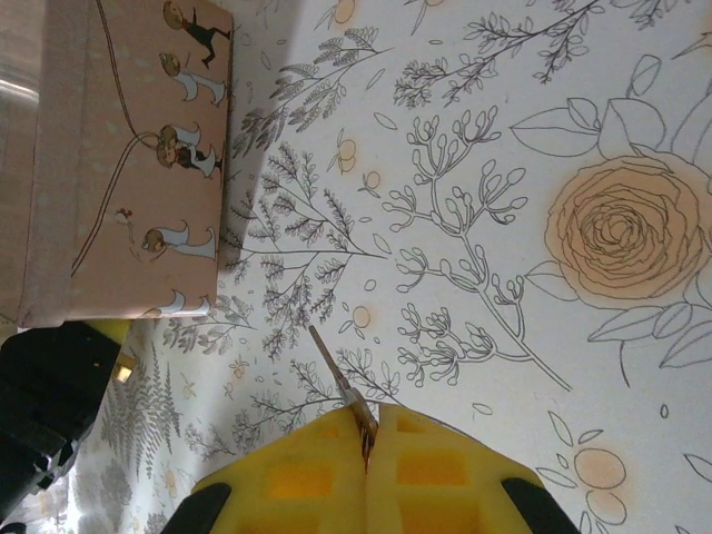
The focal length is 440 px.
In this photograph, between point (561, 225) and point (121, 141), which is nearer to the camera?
point (561, 225)

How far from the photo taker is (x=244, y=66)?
9.22 inches

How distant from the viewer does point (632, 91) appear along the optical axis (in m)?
0.11

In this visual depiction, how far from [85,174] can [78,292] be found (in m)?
0.05

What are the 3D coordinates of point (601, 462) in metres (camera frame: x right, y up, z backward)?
(0.066, -0.054, -0.118)

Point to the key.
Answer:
(337, 378)

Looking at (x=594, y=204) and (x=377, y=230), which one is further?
(x=377, y=230)

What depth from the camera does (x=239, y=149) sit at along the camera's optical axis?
23.7 centimetres

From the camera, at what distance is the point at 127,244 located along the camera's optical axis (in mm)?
202

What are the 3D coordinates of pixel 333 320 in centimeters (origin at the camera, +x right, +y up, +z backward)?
(-1.1, -2.3, -18.8)

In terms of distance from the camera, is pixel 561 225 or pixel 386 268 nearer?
pixel 561 225

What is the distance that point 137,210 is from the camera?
0.669ft

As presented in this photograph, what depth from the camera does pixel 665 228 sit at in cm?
10.8

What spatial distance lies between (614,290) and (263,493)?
0.10 m

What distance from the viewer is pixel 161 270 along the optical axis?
0.22 metres

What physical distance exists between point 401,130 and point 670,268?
0.10 meters

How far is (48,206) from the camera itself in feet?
0.58

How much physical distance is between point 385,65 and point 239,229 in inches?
4.60
